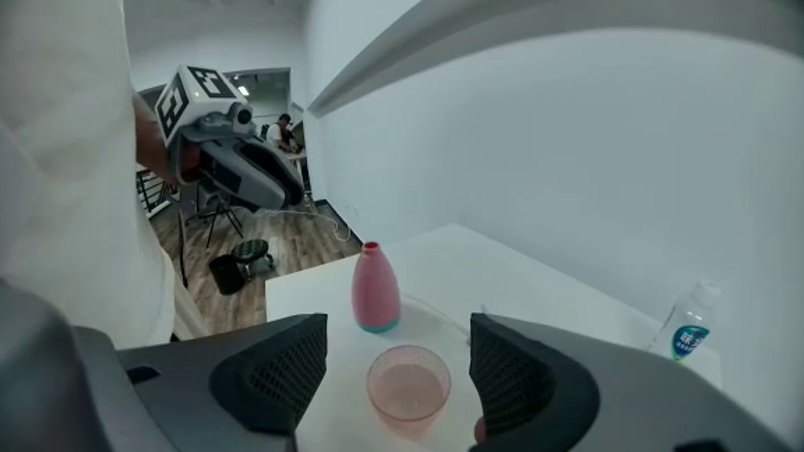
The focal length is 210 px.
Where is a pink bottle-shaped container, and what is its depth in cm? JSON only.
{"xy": [374, 289], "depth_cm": 30.5}
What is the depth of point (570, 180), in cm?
41.3
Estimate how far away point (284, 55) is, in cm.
246.0
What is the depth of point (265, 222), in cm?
281.8
